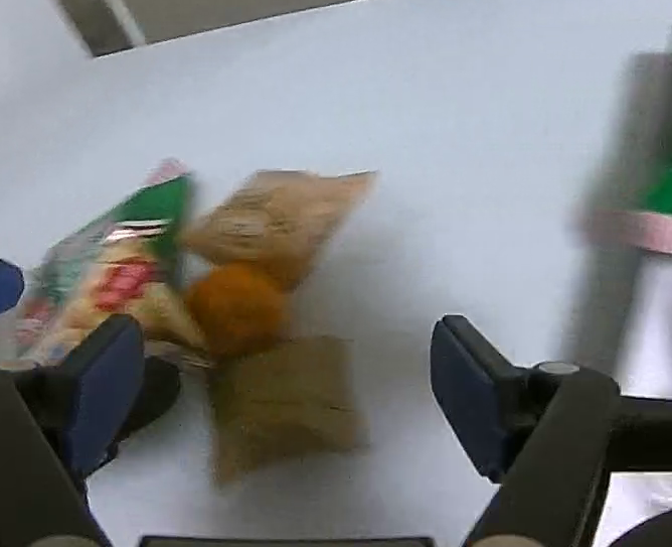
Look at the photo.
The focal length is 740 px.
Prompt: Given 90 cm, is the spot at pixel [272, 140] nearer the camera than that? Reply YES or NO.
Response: YES

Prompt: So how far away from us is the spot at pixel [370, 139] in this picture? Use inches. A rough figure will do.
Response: 15 in

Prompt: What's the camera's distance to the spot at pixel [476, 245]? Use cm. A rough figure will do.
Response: 33 cm

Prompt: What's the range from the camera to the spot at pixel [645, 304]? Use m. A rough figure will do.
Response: 0.25 m

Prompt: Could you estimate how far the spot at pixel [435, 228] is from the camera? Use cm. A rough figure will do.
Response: 34 cm

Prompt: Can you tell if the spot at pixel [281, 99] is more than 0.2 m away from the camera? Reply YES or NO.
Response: YES

